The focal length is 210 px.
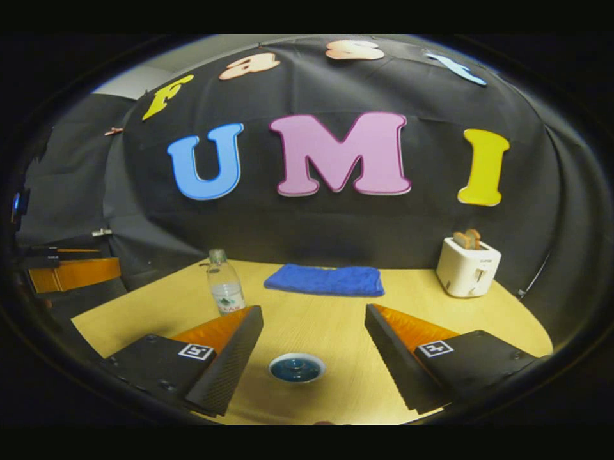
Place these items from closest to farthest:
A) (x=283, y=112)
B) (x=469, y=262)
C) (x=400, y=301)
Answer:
(x=469, y=262) < (x=400, y=301) < (x=283, y=112)

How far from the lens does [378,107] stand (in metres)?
0.477

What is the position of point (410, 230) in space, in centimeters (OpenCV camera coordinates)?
(32.3, 0.0, 58.0)

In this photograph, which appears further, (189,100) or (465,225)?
(189,100)

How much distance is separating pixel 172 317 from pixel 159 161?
2.510ft

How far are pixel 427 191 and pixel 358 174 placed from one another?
0.713 ft

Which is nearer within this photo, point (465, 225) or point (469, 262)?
point (469, 262)

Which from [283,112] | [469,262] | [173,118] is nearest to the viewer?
[469,262]

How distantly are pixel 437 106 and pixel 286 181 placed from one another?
566 millimetres

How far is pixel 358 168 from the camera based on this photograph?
558 millimetres

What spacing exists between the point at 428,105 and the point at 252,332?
71.5cm

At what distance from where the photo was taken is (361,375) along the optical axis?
0.827 ft

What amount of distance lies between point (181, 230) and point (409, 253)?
0.943 m

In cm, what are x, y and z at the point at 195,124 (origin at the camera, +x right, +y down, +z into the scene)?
(-45.1, -48.6, 63.2)

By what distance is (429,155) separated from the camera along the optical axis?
0.483 metres

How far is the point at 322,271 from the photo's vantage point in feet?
2.132

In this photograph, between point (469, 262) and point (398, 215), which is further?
point (398, 215)

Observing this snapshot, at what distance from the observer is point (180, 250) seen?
33.59 inches

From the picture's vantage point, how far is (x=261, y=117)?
1.879 feet

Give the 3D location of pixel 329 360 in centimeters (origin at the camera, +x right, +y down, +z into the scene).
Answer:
(3.9, 27.0, 30.3)

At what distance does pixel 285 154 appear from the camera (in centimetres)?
59.9

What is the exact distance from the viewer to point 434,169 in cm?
49.1

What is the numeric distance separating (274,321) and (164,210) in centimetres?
79.3
